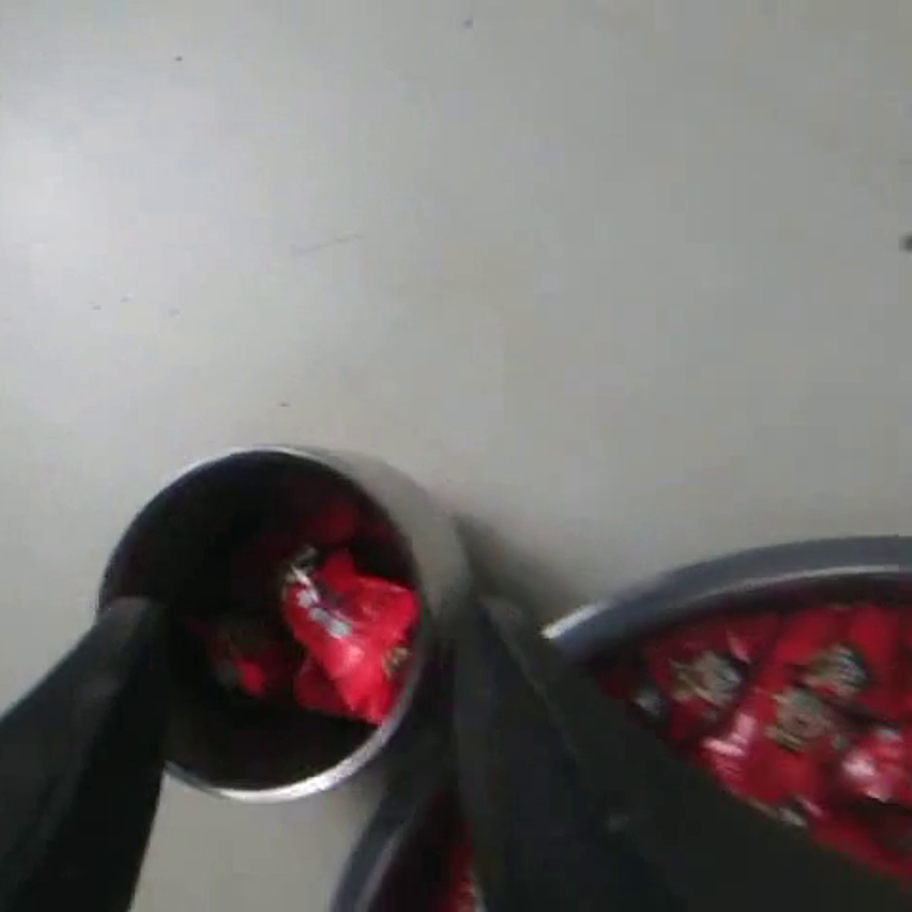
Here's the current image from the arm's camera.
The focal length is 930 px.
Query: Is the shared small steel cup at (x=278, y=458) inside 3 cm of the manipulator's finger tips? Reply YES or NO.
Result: NO
